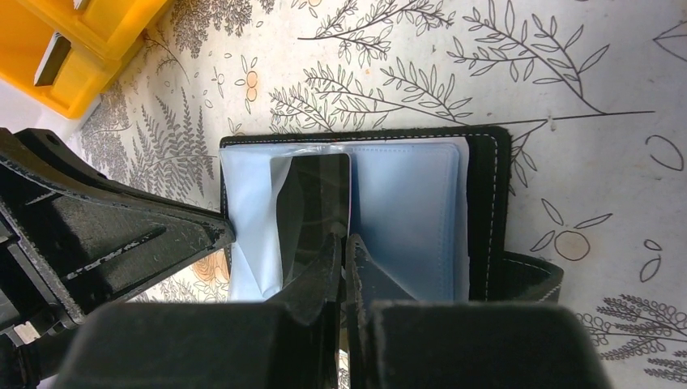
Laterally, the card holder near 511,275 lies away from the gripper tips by 6 centimeters right.
